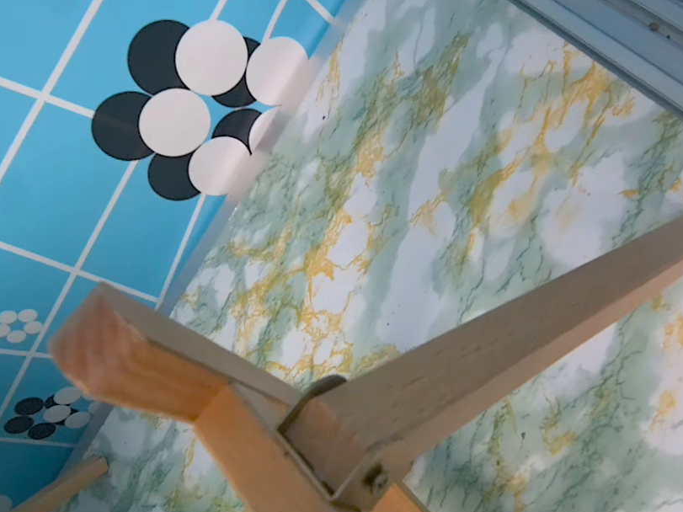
please estimate depth for pixel (x=82, y=118)
A. 12.9cm
B. 77.2cm
C. 23.4cm
D. 42.6cm
D. 42.6cm
From this vantage point, how far off is pixel (x=407, y=245)?
A. 56.1cm
B. 36.0cm
C. 87.5cm
D. 23.1cm
B. 36.0cm
What's the z-distance of pixel (x=184, y=37) from the camera?
A. 25.8cm
B. 42.7cm
C. 15.5cm
B. 42.7cm
What's the depth to pixel (x=66, y=12)?
A. 13.8cm
B. 63.5cm
C. 38.2cm
D. 23.0cm
C. 38.2cm
